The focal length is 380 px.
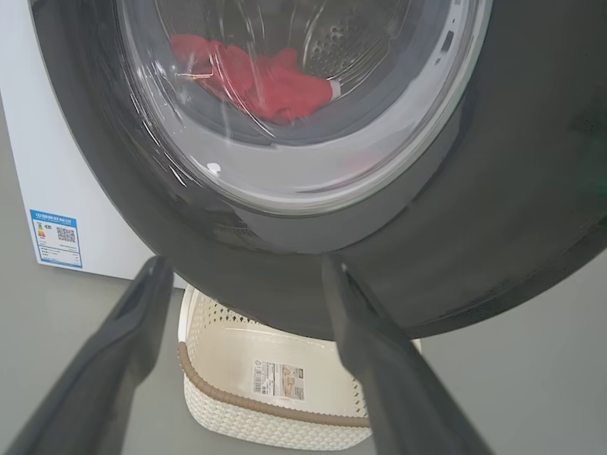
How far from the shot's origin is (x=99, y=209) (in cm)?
48.7

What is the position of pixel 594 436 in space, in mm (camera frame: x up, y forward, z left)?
(-333, 678, -460)

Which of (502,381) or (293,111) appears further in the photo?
(502,381)

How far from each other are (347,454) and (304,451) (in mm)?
59

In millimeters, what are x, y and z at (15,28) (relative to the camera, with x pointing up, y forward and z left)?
(199, 325, 286)

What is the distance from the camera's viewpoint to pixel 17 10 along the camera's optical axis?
0.314m

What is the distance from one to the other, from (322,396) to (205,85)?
1.493 ft

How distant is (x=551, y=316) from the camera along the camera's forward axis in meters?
0.879

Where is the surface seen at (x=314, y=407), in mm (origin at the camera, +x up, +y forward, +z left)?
(-249, 548, -12)

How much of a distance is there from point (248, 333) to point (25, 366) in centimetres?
31.1

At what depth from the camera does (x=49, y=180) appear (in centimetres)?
44.9

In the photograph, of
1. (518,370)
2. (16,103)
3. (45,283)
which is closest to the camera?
(16,103)

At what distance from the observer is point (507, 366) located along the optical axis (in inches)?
28.82

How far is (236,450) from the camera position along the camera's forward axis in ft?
1.572

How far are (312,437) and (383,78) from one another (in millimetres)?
408

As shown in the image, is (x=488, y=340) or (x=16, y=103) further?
(x=488, y=340)

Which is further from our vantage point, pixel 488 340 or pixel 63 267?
pixel 488 340

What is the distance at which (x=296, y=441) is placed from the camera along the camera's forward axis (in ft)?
1.472

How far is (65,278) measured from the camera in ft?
1.856

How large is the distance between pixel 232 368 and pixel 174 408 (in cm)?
9.7

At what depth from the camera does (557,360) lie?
78.5 centimetres

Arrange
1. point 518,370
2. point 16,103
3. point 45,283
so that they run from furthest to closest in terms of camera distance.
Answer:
1. point 518,370
2. point 45,283
3. point 16,103

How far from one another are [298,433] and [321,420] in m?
0.063
